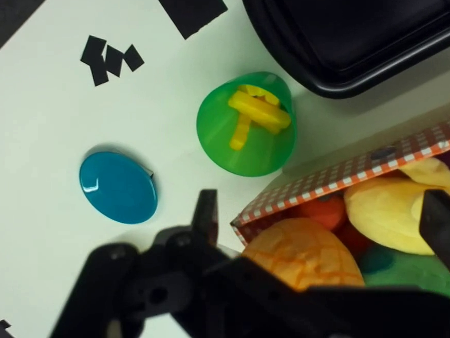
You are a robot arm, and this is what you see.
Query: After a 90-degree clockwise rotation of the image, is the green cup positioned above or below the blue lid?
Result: below
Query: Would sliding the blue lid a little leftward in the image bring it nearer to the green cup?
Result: no
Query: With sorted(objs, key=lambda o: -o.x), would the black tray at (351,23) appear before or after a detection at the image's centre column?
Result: before
